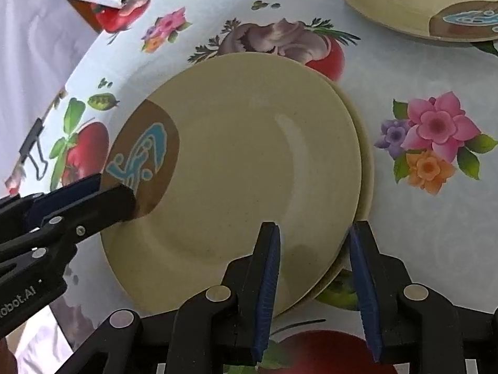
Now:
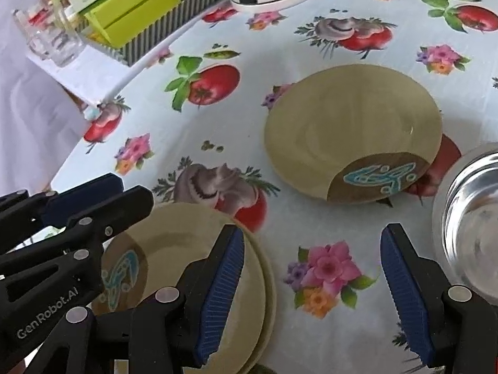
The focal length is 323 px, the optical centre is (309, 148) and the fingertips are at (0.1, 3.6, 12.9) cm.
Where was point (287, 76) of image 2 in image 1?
out of view
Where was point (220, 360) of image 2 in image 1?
[293, 269]
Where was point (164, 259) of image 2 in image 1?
[204, 132]
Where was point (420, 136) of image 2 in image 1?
out of view
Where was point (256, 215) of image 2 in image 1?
[331, 66]
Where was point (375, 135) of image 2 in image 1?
out of view
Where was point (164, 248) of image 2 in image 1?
[204, 119]
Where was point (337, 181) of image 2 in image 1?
[437, 20]
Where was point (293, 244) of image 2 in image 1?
[385, 96]
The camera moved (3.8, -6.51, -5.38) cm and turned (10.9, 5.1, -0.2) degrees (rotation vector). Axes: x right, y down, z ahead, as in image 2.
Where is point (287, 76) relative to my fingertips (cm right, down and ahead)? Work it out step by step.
In image 1: out of view, so can't triangulate
Depth by eye ≈ 34.2 cm
Right of the camera ≈ -2.4 cm
Down from the camera ≈ -7.8 cm
From the fingertips = (right, down, depth) − fingertips = (-2.4, -7.8, 34.2) − (0.1, 3.6, 12.9) = (-2.5, -11.4, 21.3) cm
Would closing now pinch that exact spot? no
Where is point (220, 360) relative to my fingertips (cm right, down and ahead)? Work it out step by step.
In image 1: (293, 269)
Lens distortion: too large to triangulate
Depth by eye ≈ 17.5 cm
Right of the camera ≈ -5.9 cm
Down from the camera ≈ 14.1 cm
From the fingertips = (right, down, depth) − fingertips = (-5.9, 14.1, 17.5) − (0.1, 3.6, 12.9) = (-6.0, 10.5, 4.6) cm
Would closing now pinch that exact spot? no
